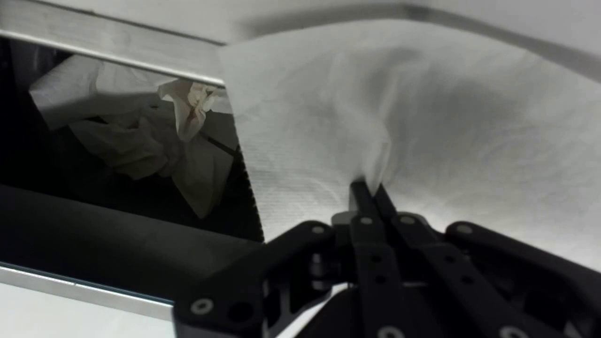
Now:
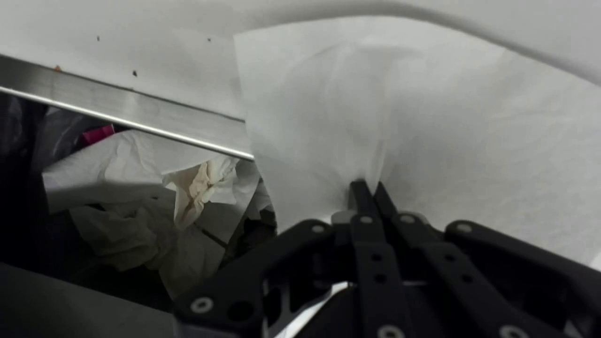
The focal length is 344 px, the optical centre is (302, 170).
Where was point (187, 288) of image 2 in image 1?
[201, 194]
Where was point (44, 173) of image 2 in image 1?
[32, 91]
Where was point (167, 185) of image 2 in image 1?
[163, 97]
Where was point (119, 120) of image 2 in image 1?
[88, 52]
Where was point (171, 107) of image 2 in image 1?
[144, 33]
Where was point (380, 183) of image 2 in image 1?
moved
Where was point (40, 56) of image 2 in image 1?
out of view
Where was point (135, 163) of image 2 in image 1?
[125, 72]
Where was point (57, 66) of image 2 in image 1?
out of view
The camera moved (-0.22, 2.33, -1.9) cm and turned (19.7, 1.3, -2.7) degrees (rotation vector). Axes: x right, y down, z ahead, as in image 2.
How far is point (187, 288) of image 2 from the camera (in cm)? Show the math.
Match in image 1: (201, 194)
Lens distortion: small
With the camera's turn undone = (201, 194) rotated by (-19.7, -1.3, 2.7) degrees = (179, 316)
Disparity in y = 316 − 288 = 28 px
Pixels from centre = 316 − 170 = 146 px
Depth = (focal length × move down − pixels from centre × move ahead) / disparity = (344 × 2.33 − 146 × (-1.9)) / 28 = (801.52 − (-277.4)) / 28 = 1078.92 / 28 = 38.5 cm
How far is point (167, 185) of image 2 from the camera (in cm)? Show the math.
Match in image 1: (163, 97)
Lens distortion: small
With the camera's turn undone = (163, 97) rotated by (-19.7, -1.3, 2.7) degrees = (157, 210)
Disparity in y = 210 − 185 = 25 px
Pixels from centre = 210 − 170 = 40 px
Depth = (focal length × move down − pixels from centre × move ahead) / disparity = (344 × 2.33 − 40 × (-1.9)) / 25 = (801.52 − (-76)) / 25 = 877.52 / 25 = 35.1 cm
